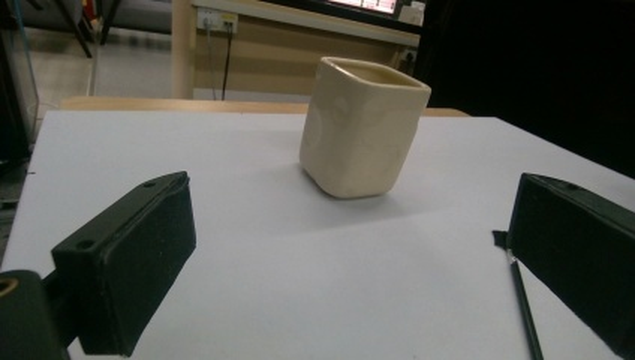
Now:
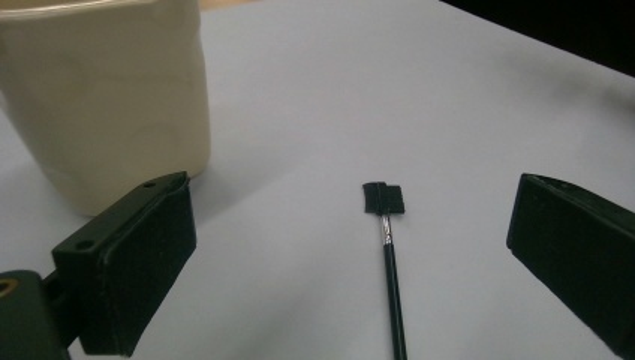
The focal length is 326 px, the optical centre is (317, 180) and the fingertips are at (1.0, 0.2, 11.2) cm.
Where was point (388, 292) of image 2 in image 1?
[516, 296]
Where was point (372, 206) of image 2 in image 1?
[500, 243]
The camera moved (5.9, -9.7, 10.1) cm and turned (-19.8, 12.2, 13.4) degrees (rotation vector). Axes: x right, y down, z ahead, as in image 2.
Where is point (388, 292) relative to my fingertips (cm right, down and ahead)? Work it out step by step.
In image 1: (516, 296)
Lens distortion: small
With the camera's turn undone = (516, 296) rotated by (19.8, -12.2, -13.4) degrees = (431, 139)
Parallax in y = 139 - 292 = -153 px
Pixels from centre = 139 - 180 = -41 px
Depth = (focal length × move down - pixels from centre × move ahead) / parallax = (326 × (-9.7) - (-41) × 10.1) / (-153) = (-3162.2 - (-414.1)) / (-153) = -2748.1 / (-153) = 18.0 cm
Right of the camera = (x - centre x) × depth / focal length = (388 - 317) × 18.0 / 326 = 3.9 cm
Down from the camera = (y - centre y) × depth / focal length = (292 - 180) × 18.0 / 326 = 6.2 cm
Offset = (right, down, depth) - fingertips = (3.9, 6.2, 18.0) - (1.0, 0.2, 11.2) = (2.9, 6.0, 6.8) cm
Between the fingers? no
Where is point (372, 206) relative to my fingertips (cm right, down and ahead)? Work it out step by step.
In image 1: (500, 243)
Lens distortion: small
With the camera's turn undone = (500, 243) rotated by (19.8, -12.2, -13.4) degrees = (415, 96)
Parallax in y = 96 - 206 = -110 px
Pixels from centre = 96 - 180 = -84 px
Depth = (focal length × move down - pixels from centre × move ahead) / parallax = (326 × (-9.7) - (-84) × 10.1) / (-110) = (-3162.2 - (-848.4)) / (-110) = -2313.8 / (-110) = 21.0 cm
Right of the camera = (x - centre x) × depth / focal length = (372 - 317) × 21.0 / 326 = 3.5 cm
Down from the camera = (y - centre y) × depth / focal length = (206 - 180) × 21.0 / 326 = 1.7 cm
Offset = (right, down, depth) - fingertips = (3.5, 1.7, 21.0) - (1.0, 0.2, 11.2) = (2.5, 1.5, 9.8) cm
Between the fingers? no
